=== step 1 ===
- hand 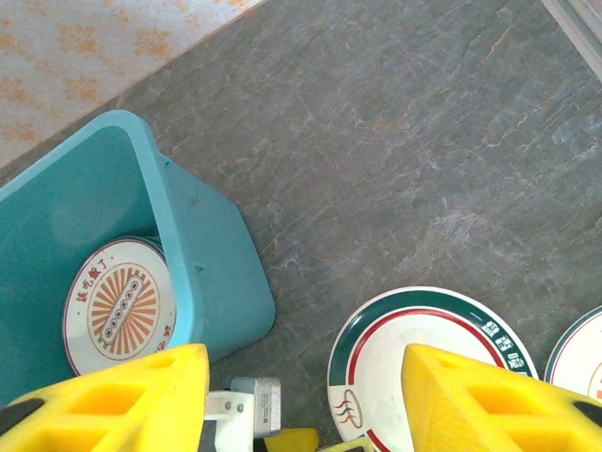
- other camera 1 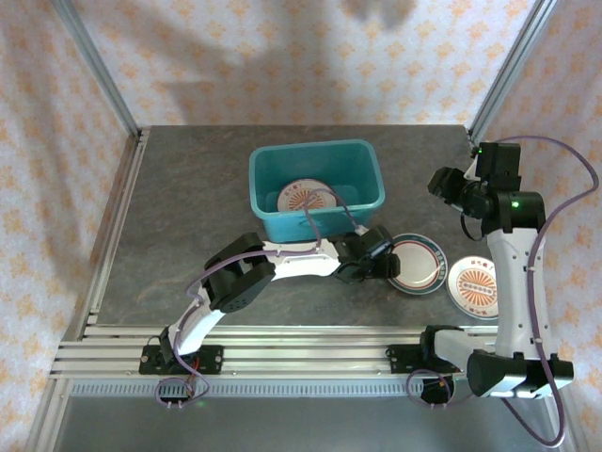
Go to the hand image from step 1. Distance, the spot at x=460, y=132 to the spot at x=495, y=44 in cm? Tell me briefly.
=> approx 10.6 centimetres
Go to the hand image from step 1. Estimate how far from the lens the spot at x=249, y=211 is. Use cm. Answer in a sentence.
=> The depth is 45.3 centimetres.
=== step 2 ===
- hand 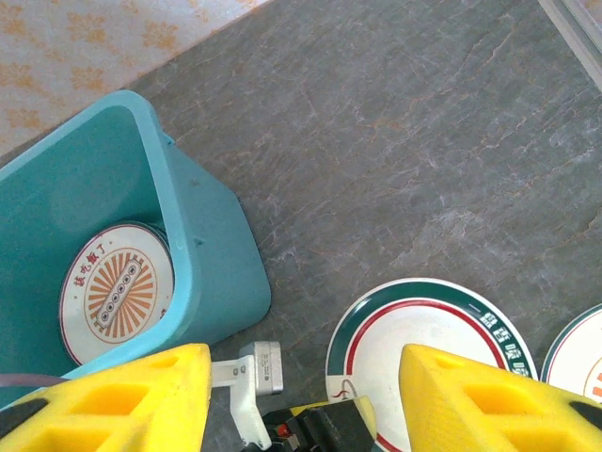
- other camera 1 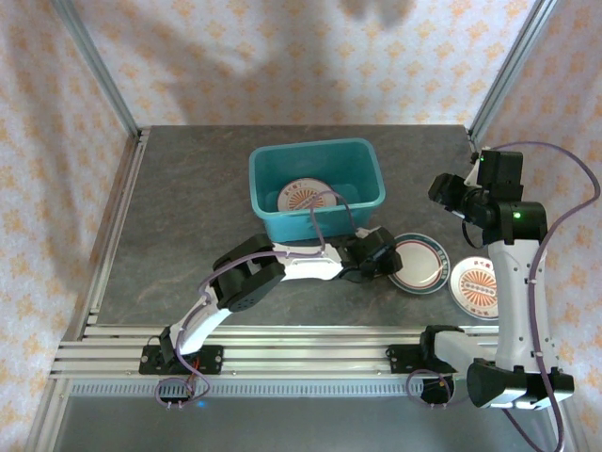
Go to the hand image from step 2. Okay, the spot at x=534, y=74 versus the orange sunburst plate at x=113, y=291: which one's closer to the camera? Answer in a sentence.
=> The nearer one is the spot at x=534, y=74.
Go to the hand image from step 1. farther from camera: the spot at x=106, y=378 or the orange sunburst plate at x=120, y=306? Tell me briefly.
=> the orange sunburst plate at x=120, y=306
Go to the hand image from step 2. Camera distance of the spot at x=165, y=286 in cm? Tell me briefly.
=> Close to 41.7 centimetres.
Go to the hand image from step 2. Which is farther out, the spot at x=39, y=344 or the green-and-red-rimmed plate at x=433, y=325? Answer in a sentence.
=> I think the spot at x=39, y=344.
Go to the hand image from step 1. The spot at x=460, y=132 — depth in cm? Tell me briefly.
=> Around 38.2 centimetres.
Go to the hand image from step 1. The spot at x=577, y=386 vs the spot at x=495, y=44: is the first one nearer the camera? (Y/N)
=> Y
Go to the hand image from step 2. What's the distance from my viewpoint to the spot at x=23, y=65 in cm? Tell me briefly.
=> 53.2 centimetres from the camera.
